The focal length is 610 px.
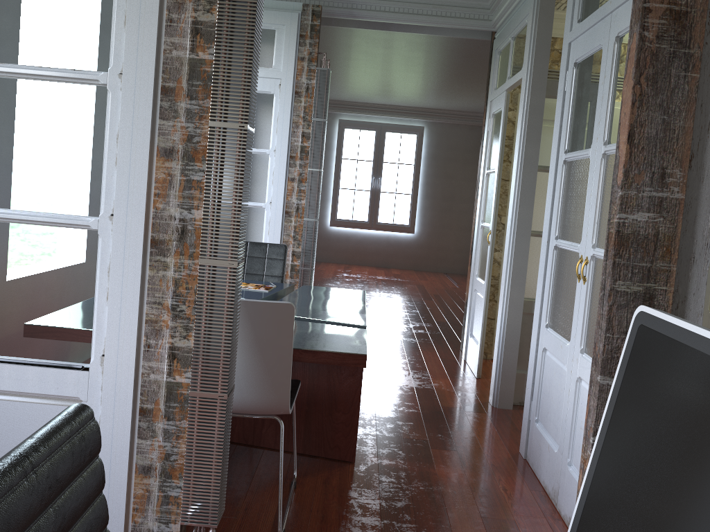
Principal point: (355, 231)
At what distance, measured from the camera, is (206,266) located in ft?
5.89

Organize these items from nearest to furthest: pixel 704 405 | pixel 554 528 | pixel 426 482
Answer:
pixel 704 405, pixel 554 528, pixel 426 482

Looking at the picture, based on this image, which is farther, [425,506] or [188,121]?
[425,506]

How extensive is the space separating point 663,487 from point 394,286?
28.2 feet

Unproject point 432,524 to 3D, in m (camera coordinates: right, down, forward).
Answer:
(0.32, 1.20, 2.52)

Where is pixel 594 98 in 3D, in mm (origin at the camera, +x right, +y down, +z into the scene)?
(1076, -598, 2758)

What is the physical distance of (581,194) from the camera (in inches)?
111

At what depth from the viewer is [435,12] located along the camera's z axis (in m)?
5.08

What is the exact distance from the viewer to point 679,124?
66.0 inches

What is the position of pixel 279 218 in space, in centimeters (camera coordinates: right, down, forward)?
(-60, -11, 493)

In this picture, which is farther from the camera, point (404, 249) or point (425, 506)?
point (404, 249)

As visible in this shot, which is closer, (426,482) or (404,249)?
(426,482)

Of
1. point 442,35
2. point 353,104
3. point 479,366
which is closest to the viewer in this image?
point 479,366

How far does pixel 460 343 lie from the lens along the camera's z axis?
19.1 feet

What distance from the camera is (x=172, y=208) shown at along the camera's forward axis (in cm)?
180

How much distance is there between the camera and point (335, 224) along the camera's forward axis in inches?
449

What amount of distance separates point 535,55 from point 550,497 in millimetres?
2592

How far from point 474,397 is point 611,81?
2438 millimetres

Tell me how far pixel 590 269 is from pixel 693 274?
34.1 inches

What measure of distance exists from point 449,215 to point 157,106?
9942 mm

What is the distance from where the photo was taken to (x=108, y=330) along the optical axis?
184 centimetres

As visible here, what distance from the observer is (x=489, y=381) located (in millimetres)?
4648

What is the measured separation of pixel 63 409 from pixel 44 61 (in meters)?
1.05
